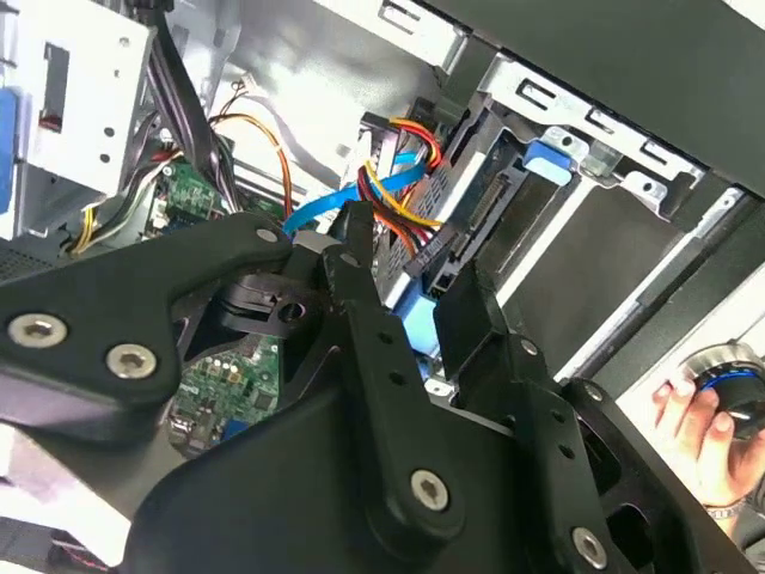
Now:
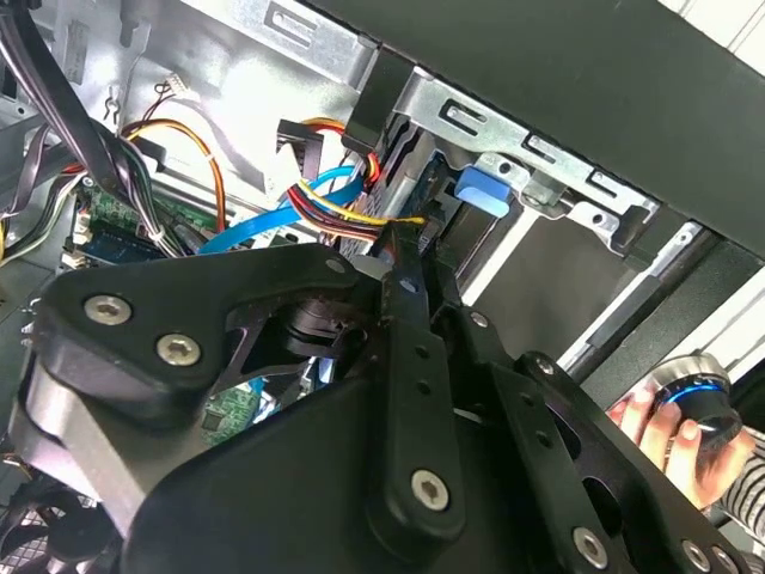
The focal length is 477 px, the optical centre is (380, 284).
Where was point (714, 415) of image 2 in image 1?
[749, 399]
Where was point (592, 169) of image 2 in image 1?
[645, 139]
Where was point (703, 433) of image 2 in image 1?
[736, 422]
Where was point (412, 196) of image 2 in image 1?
[480, 172]
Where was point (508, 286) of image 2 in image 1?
[553, 266]
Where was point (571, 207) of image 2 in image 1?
[622, 179]
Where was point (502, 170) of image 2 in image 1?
[565, 143]
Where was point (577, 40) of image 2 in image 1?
[638, 26]
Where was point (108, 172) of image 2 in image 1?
[204, 156]
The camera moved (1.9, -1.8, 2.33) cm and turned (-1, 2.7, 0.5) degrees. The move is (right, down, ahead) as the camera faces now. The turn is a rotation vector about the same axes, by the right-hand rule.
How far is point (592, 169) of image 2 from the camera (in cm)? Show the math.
In image 1: (645, 139)
Lens distortion: small
Without the rotation = (645, 139) rotated by (1, -2.7, -0.5) degrees = (616, 131)
Parallax in y = 131 - 169 = -38 px
Pixels from centre = 131 - 284 = -153 px
Depth = (focal length × move down - pixels from centre × move ahead) / parallax = (477 × (-1.8) - (-153) × 2.33) / (-38) = (-858.6 - (-356.49)) / (-38) = -502.11 / (-38) = 13.2 cm
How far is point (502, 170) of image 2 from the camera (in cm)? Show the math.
In image 1: (565, 143)
Lens distortion: small
Without the rotation = (565, 143) rotated by (1, -2.7, -0.5) degrees = (539, 135)
Parallax in x = 539 - 502 = 37 px
Pixels from centre = 539 - 380 = 159 px
Depth = (focal length × move right - pixels from centre × move ahead) / parallax = (477 × 1.9 - 159 × 2.33) / 37 = (906.3 - 370.47) / 37 = 535.83 / 37 = 14.5 cm
